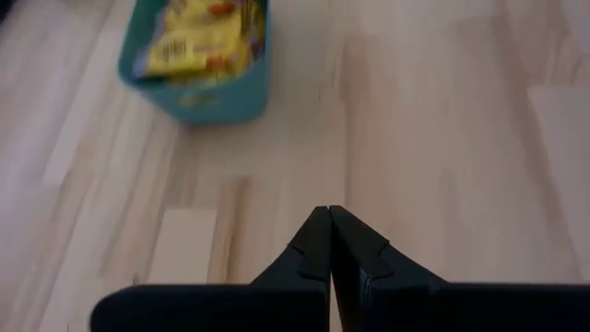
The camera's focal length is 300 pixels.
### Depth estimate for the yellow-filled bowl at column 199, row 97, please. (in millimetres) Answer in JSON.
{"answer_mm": 211}

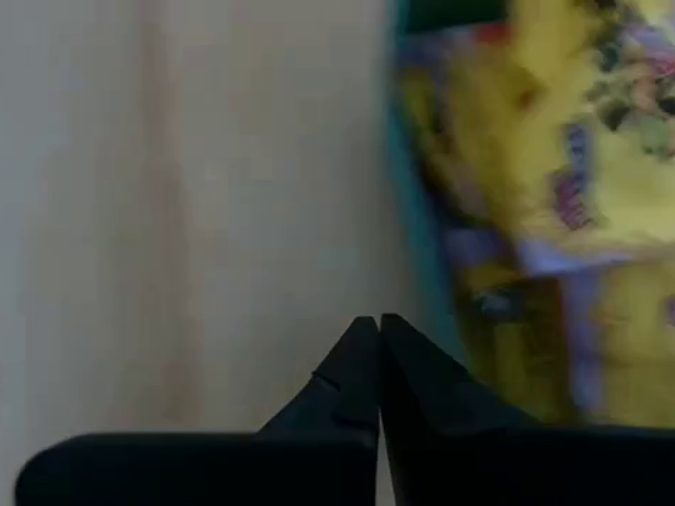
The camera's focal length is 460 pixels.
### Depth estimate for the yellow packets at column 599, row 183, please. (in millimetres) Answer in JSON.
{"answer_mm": 96}

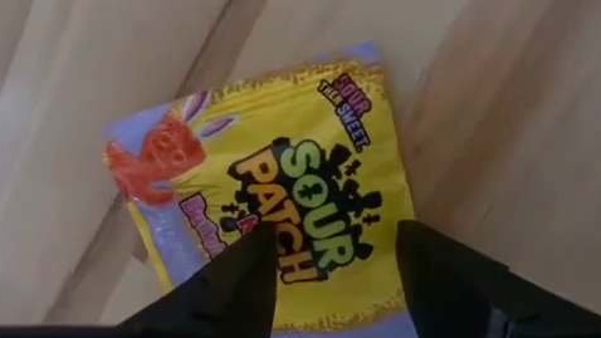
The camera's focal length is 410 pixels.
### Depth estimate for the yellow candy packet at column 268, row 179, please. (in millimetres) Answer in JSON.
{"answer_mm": 106}

